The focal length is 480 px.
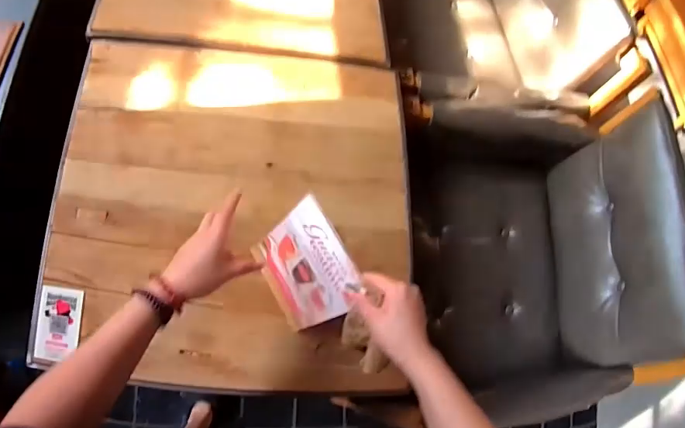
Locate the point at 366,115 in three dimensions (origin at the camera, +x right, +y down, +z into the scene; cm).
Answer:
(4.8, -17.9, 87.3)

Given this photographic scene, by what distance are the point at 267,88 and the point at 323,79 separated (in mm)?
115

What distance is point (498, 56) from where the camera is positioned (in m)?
1.27

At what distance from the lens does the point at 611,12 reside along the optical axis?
101.9cm

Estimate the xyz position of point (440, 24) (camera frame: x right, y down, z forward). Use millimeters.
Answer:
(306, -535, 1302)

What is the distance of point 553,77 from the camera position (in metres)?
1.20

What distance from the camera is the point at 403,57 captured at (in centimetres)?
123.2

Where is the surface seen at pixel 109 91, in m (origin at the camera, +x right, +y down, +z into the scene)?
(-0.407, -0.213, 0.749)

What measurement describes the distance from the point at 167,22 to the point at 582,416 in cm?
187.8

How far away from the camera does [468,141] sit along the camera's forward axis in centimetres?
110.2

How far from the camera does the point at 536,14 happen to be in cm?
126.1

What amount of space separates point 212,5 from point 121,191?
0.42 metres

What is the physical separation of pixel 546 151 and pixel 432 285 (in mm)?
458

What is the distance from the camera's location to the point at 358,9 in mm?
942

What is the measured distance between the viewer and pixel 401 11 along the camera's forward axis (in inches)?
51.25

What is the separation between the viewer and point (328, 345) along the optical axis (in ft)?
2.41
